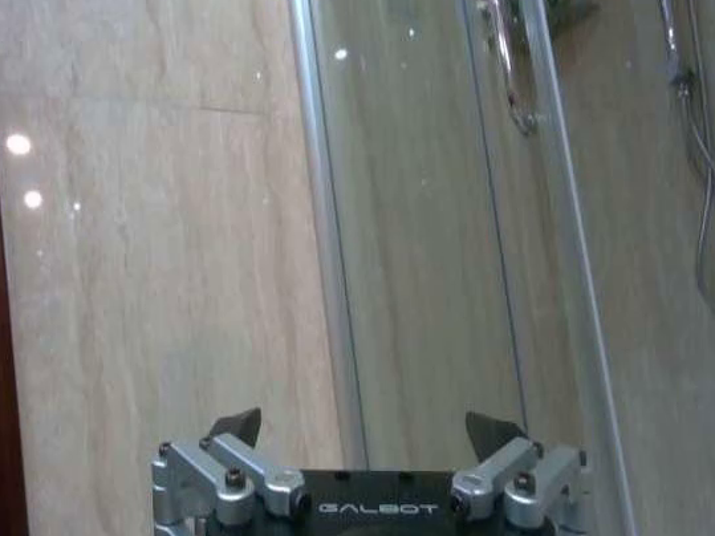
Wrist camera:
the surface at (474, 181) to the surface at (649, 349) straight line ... 88 cm.
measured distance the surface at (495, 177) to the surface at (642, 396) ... 93 cm.
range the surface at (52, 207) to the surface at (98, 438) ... 27 cm.
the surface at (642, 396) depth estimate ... 119 cm.
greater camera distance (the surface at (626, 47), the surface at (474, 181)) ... The surface at (626, 47).
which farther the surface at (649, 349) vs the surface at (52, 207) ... The surface at (649, 349).
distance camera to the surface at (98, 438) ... 62 cm.
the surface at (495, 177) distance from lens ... 57 cm.
